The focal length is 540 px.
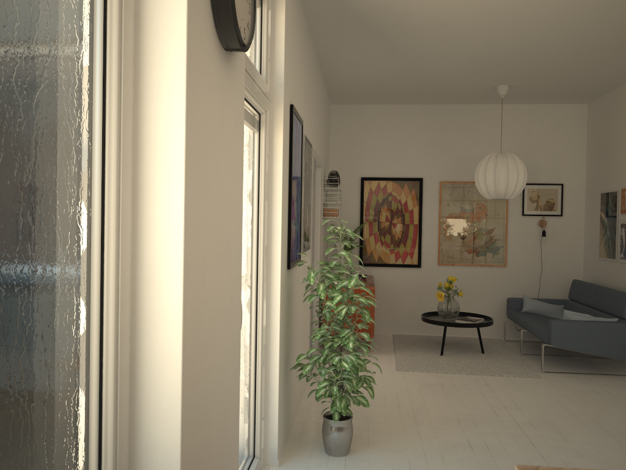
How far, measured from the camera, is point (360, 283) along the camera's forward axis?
3.16 m

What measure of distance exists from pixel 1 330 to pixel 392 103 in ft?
20.7

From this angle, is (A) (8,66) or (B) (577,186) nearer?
(A) (8,66)

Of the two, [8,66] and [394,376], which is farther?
[394,376]

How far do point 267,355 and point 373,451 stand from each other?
929mm

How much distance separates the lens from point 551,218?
6.71m

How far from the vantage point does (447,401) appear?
4269 millimetres

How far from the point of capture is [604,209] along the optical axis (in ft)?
20.0

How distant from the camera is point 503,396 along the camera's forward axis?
14.5 ft

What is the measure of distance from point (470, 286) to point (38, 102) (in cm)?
635

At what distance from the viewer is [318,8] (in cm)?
383

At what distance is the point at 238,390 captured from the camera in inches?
81.2

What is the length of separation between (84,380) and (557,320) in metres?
4.76

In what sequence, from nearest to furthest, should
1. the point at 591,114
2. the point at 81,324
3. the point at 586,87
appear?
the point at 81,324, the point at 586,87, the point at 591,114

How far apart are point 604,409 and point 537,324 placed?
58.4 inches

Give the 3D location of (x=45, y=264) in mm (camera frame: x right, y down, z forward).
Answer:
(-541, 68, 1096)

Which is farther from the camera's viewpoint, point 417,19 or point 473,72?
point 473,72

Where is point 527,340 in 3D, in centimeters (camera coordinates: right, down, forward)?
(262, 133, 660)

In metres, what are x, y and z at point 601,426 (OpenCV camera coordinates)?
(2.02, 1.37, 3.79)

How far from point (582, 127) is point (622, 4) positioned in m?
3.25

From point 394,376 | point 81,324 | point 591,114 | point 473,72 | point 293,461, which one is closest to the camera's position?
point 81,324

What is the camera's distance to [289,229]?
3.29 meters

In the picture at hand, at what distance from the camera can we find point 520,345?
585cm
